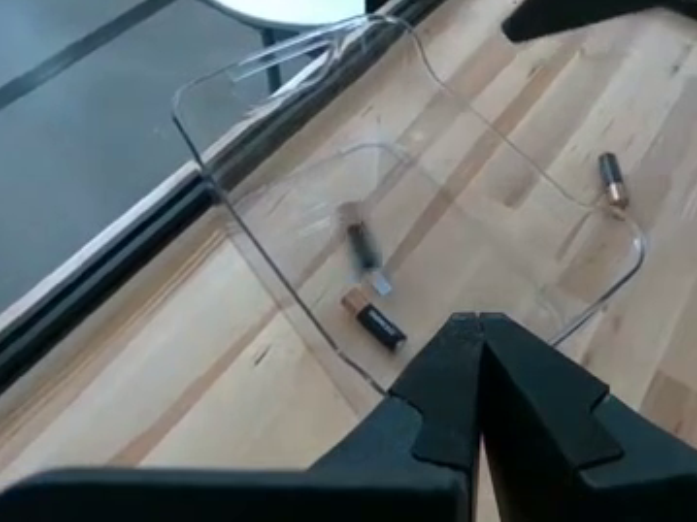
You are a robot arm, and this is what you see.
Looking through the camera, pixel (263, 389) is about 393mm away.
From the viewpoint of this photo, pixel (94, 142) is 1806mm away.
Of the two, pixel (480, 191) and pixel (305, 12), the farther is pixel (305, 12).
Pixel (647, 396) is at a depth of 375mm.
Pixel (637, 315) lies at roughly 408mm from the camera.
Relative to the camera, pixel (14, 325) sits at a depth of 405mm.
